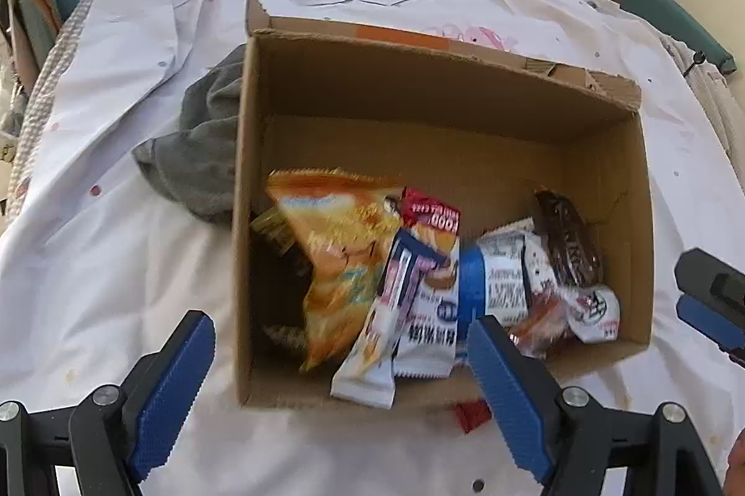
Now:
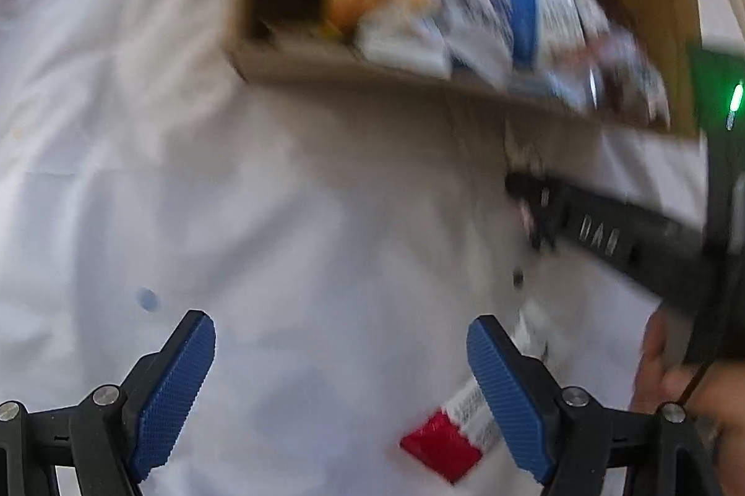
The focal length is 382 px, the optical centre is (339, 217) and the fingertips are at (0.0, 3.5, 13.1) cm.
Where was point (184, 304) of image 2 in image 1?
out of view
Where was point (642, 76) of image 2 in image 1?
[581, 322]
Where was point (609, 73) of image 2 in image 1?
[547, 334]
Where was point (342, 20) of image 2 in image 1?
[319, 356]
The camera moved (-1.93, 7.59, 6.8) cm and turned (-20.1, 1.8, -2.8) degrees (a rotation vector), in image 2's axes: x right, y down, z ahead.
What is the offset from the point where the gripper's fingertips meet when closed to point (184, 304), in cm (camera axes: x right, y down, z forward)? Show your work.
In image 1: out of view, so can't triangulate
Depth by eye ~ 15.9 cm
Right of the camera ~ -7.0 cm
Down from the camera ~ 3.9 cm
Offset = (right, down, depth) - fingertips = (-7.0, 3.9, 15.9) - (0.0, 3.5, 13.1) = (-7.0, 0.4, 2.8) cm
Would the fingertips close on that exact spot? no
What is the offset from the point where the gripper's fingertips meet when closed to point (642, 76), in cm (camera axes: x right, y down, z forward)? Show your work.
In image 1: (581, 322)
Lens distortion: too large to triangulate
Depth by eye ~ 15.5 cm
Right of the camera ~ 17.3 cm
Down from the camera ~ -8.0 cm
Offset = (right, down, depth) - fingertips = (17.3, -8.0, 15.5) - (0.0, 3.5, 13.1) = (17.3, -11.5, 2.4) cm
Would the fingertips close on that exact spot? no
